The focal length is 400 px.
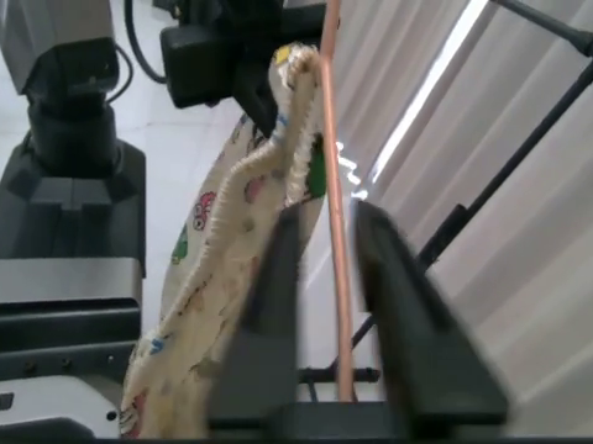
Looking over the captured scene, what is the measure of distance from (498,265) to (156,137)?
1.57 meters

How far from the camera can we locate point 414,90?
1.93 metres

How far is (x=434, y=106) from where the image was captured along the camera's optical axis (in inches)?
70.22

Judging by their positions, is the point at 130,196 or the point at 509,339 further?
the point at 509,339

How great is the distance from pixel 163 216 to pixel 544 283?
4.396 feet

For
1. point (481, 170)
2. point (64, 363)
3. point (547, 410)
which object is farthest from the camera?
point (481, 170)

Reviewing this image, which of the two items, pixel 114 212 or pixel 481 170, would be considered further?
pixel 481 170

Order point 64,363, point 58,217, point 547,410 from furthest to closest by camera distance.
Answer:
point 547,410 > point 58,217 > point 64,363

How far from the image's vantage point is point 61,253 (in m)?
0.39

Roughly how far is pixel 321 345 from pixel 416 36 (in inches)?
61.09

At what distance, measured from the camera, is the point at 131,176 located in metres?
0.48

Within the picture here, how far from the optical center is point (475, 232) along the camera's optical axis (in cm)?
147.3

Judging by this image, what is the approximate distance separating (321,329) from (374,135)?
1222 millimetres

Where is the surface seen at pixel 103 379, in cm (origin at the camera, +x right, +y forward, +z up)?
(-16.2, 33.3, -13.2)

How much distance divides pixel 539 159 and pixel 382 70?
3.869ft

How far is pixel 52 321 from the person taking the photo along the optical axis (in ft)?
1.11

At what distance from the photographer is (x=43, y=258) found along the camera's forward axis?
37.5cm

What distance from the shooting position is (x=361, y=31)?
2381 millimetres

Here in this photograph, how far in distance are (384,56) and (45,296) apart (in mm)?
2198

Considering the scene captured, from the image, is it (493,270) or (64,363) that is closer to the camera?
(64,363)

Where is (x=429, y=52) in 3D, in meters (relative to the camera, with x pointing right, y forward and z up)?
(0.627, 1.874, 0.802)

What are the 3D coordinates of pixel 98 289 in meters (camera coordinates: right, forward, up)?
(-0.183, 0.367, -0.062)

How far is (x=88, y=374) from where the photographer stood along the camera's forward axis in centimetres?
33.3
